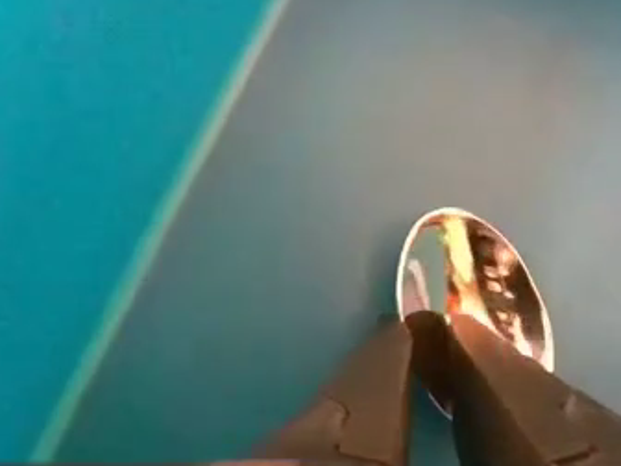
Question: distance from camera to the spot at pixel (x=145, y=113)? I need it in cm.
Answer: 11.3

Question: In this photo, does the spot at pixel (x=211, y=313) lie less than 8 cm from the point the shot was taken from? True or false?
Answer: false

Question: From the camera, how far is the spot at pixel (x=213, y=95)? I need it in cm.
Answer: 11.3

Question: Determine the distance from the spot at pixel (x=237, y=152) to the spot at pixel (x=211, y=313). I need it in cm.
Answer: 3.0

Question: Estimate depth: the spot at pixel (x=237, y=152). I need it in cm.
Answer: 11.2

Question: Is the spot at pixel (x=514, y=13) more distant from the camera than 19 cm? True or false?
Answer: false

